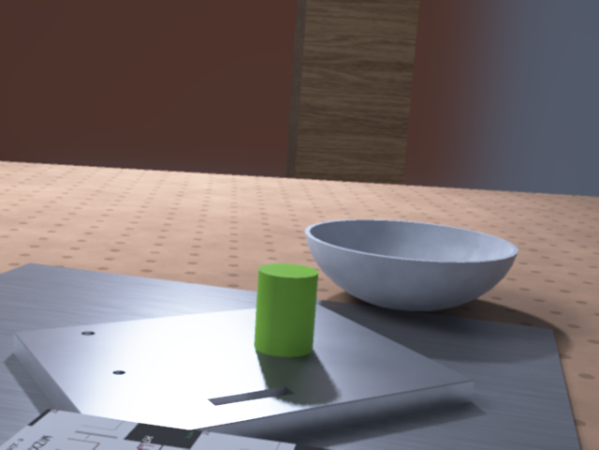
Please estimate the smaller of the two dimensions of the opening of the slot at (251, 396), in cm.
0.9
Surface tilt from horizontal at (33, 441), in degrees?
0
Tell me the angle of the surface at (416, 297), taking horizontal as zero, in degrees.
44
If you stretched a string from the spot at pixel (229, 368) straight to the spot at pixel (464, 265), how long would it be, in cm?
17.8
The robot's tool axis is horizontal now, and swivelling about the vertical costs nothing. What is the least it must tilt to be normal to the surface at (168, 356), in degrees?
90
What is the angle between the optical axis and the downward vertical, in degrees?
80
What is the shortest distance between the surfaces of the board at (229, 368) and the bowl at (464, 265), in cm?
2.9
